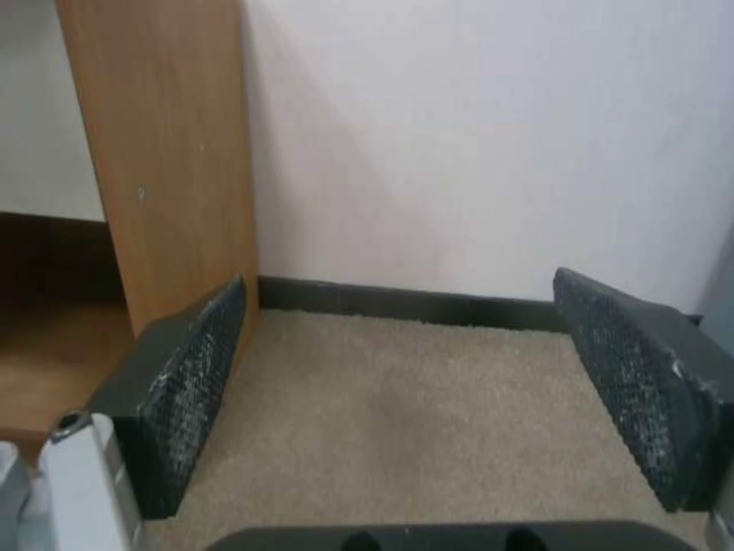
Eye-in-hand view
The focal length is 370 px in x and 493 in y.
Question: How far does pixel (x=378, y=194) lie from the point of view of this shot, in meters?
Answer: Pixel (x=378, y=194) sits about 0.666 m away.

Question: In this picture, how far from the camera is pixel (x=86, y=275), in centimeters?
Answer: It's 66.6 cm away.

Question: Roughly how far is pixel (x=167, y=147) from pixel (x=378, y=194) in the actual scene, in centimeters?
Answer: Around 35.8 cm, point to point.

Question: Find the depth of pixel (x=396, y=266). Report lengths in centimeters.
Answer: It's 71.9 cm away.

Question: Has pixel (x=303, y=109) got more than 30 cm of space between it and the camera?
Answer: Yes

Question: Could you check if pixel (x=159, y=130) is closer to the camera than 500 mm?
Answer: Yes

